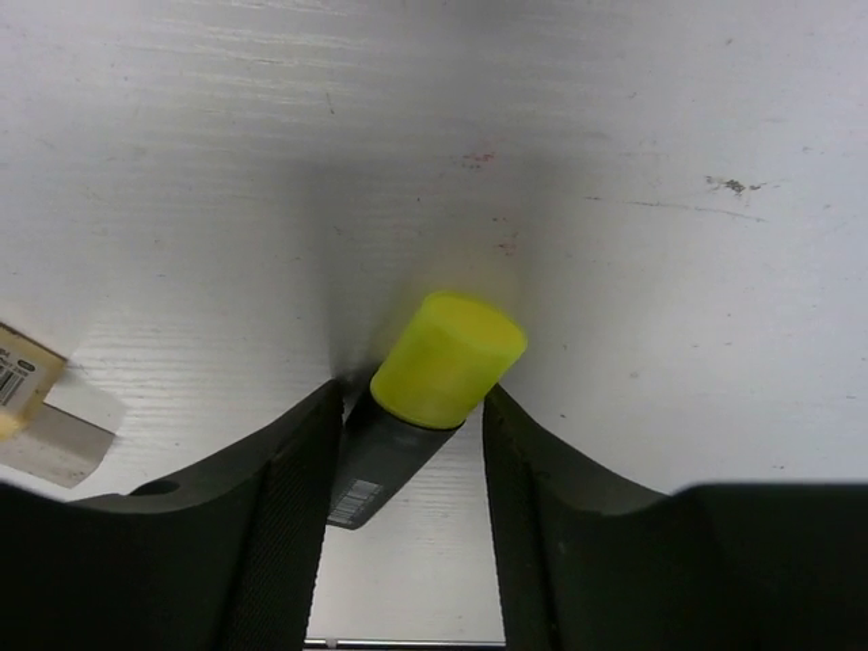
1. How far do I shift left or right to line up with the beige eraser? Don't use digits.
nine centimetres left
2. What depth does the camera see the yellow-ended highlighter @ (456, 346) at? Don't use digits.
twelve centimetres
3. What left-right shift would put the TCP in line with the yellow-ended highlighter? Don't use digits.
one centimetre right
